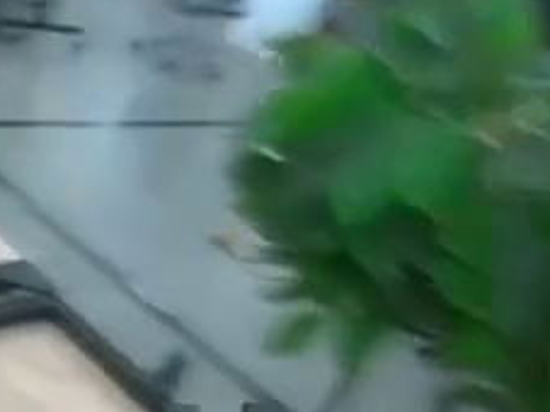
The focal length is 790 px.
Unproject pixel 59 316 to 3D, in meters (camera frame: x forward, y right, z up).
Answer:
(0.751, -0.213, -0.108)

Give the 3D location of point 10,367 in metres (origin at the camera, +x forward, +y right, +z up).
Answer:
(0.666, -0.235, -0.142)

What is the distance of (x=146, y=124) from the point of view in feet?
13.526

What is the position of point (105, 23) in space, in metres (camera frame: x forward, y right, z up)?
(4.833, -1.043, 1.109)

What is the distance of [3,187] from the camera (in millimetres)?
2897

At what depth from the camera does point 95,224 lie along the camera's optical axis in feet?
9.671

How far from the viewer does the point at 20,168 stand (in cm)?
311.6

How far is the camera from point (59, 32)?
15.351 ft

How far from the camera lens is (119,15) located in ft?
15.969

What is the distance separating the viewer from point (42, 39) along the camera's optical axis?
14.871 ft

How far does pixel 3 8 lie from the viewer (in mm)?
4308

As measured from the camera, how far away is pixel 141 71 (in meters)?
4.736
